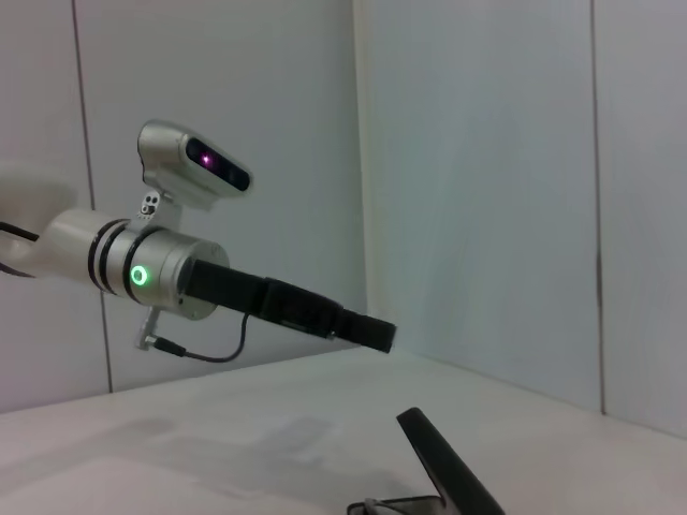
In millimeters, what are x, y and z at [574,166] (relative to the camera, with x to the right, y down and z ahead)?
(208, -86, 606)

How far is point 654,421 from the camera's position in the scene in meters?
0.571

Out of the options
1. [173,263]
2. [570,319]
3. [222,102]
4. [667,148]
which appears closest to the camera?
[173,263]

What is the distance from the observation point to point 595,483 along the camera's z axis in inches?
19.21

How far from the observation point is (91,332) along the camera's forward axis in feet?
2.515

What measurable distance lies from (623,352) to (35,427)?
582mm

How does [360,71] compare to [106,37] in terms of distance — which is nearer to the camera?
[106,37]

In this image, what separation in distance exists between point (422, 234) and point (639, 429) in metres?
0.352

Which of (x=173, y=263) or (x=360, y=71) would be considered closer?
(x=173, y=263)

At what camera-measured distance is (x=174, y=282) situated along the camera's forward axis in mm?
400

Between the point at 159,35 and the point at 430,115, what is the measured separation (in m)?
0.331

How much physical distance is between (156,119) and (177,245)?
1.336 feet

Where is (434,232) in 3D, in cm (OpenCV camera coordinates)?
(10.4, -3.4, 81.2)

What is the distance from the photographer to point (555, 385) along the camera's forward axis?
669mm

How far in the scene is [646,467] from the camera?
20.04 inches

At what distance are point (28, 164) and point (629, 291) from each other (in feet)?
2.030

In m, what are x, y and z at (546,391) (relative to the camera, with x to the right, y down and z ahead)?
(0.204, 0.137, 0.681)

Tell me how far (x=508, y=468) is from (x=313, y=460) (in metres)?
0.162

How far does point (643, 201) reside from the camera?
0.548 meters

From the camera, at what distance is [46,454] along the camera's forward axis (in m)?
0.606

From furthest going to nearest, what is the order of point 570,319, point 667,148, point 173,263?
point 570,319
point 667,148
point 173,263

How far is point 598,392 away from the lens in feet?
2.036

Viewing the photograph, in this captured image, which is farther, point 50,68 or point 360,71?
point 360,71
